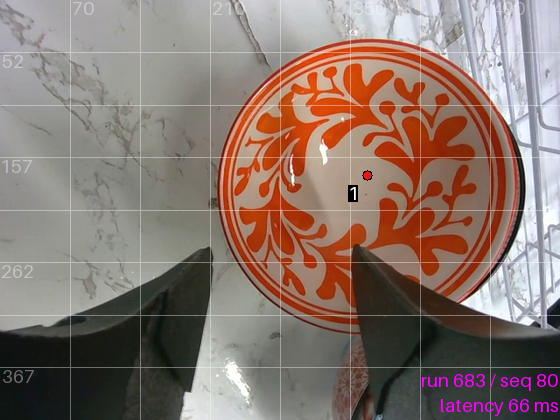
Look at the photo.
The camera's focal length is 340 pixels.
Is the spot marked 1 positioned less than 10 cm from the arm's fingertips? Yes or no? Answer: Yes
